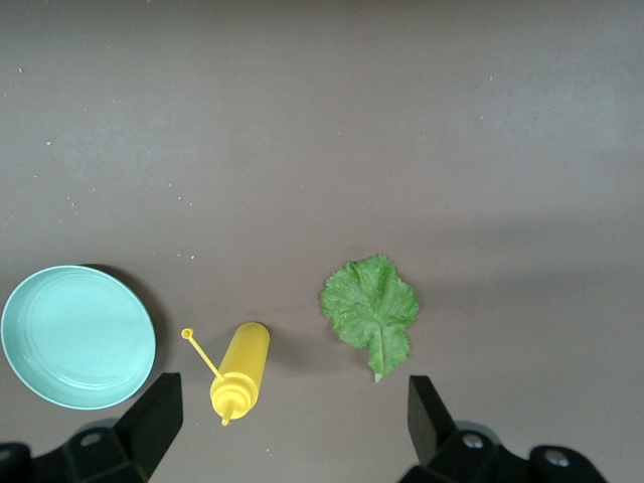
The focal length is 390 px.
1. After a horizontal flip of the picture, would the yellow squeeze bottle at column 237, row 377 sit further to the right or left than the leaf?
right
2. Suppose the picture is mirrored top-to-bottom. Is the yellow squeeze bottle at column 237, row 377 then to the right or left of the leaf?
left
